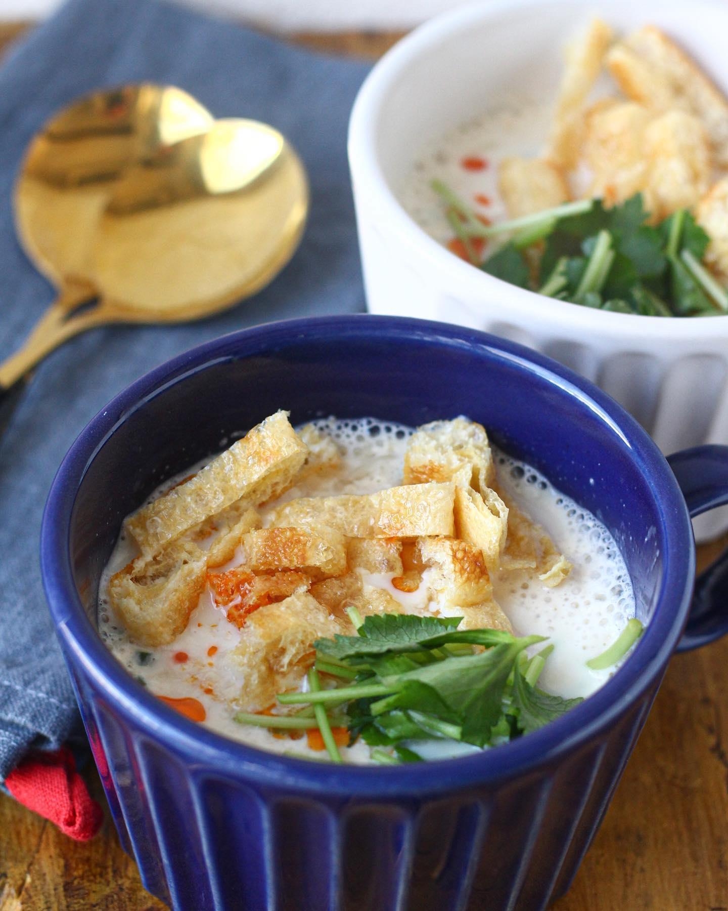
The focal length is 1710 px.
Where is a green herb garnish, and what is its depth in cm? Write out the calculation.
Location: (424, 687)
Edge pixels: (236, 717), (577, 701)
Size in pixels = sqrt((577 - 236)^2 + (717 - 701)^2) = 341 px
Actual size ≈ 5.2 cm
Distance = focal length * actual size / size in pixels = 1710 * 5.2 / 341 = 26.1 cm
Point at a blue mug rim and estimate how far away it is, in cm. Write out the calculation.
Location: (359, 774)
Edge pixels: (45, 560), (686, 601)
Size in pixels = sqrt((686 - 45)^2 + (601 - 560)^2) = 642 px
Actual size ≈ 9.6 cm
Distance = focal length * actual size / size in pixels = 1710 * 9.6 / 642 = 25.6 cm
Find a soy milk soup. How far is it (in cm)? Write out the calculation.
Location: (517, 593)
Edge pixels: (105, 640), (623, 560)
Size in pixels = sqrt((623 - 105)^2 + (640 - 560)^2) = 524 px
Actual size ≈ 9.0 cm
Distance = focal length * actual size / size in pixels = 1710 * 9.0 / 524 = 29.4 cm
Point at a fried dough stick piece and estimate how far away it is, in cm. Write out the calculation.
Location: (376, 513)
Edge pixels: (268, 516), (452, 509)
Size in pixels = sqrt((452 - 268)^2 + (516 - 509)^2) = 184 px
Actual size ≈ 3.2 cm
Distance = focal length * actual size / size in pixels = 1710 * 3.2 / 184 = 29.7 cm
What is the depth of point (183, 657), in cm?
28.5
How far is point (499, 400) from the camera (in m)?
0.311
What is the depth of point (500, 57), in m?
0.402
